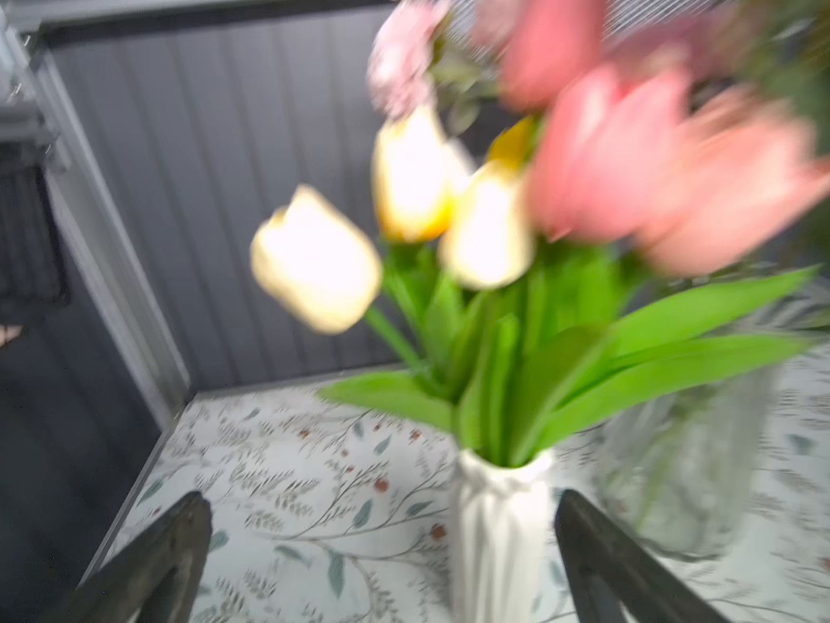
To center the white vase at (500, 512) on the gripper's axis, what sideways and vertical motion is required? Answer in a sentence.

The sideways and vertical offset from the gripper's axis to the white vase at (500, 512) is 6.4 cm right and 8.7 cm down.

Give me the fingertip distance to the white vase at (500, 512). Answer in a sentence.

The gap from the gripper tips to the white vase at (500, 512) is around 12.3 cm.

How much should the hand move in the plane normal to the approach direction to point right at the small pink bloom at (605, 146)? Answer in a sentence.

For the TCP to aim directly at the small pink bloom at (605, 146), the required in-plane correction is 6.2 cm right and 8.1 cm up.

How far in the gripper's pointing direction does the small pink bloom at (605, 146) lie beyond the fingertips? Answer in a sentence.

To be level with the small pink bloom at (605, 146), the gripper must still advance 4.3 cm.

